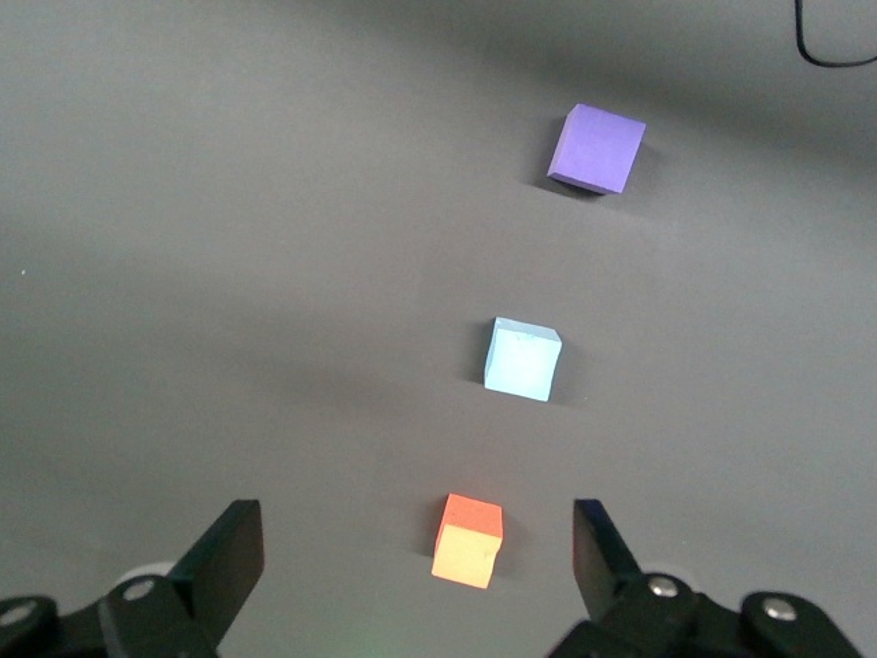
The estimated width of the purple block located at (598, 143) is 65mm.
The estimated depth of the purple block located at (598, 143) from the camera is 461mm.
